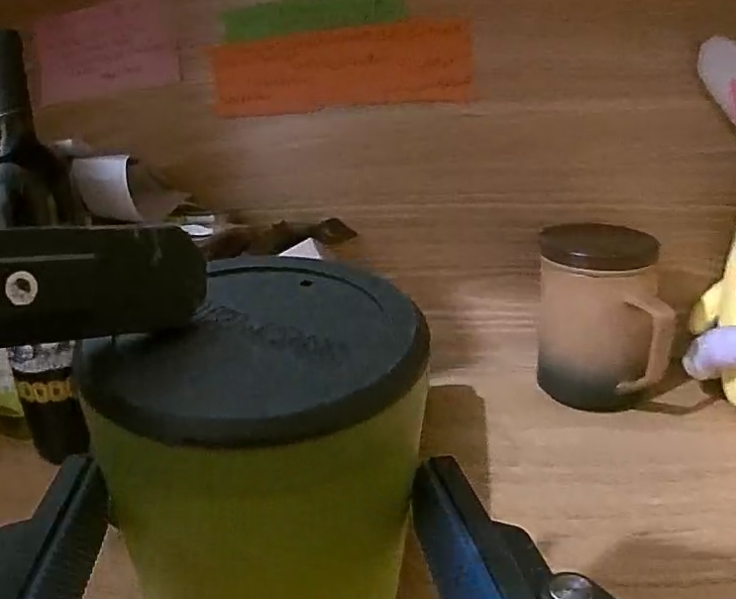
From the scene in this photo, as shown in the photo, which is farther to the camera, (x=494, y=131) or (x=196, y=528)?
(x=494, y=131)

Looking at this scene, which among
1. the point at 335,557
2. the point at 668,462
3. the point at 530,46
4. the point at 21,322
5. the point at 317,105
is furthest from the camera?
the point at 317,105

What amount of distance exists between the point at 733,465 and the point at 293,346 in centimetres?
35.9

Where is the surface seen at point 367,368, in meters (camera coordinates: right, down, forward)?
(0.000, 0.011, 0.100)

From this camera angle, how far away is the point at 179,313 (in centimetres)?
10.9

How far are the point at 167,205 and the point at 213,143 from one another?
0.069m

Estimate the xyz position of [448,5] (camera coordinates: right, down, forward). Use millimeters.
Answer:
(68, -221, 430)

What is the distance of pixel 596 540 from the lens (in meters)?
0.298

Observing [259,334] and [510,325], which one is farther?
[510,325]

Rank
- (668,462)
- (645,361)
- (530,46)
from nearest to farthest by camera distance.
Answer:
(668,462) < (645,361) < (530,46)

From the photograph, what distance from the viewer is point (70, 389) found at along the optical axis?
371mm

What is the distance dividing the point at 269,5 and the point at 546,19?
216 millimetres

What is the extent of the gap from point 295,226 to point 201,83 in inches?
5.72

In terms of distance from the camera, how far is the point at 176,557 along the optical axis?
0.100m

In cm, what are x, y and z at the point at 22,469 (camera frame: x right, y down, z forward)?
(-24.5, 12.3, 38.0)

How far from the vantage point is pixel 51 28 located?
479mm

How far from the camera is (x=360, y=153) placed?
0.481m

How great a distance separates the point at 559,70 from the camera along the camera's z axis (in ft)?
1.420

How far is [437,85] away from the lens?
0.453 meters

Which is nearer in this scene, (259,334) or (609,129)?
(259,334)

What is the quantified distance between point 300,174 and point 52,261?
42.3cm

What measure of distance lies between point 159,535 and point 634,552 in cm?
27.4

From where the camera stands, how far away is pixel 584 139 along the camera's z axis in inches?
17.60
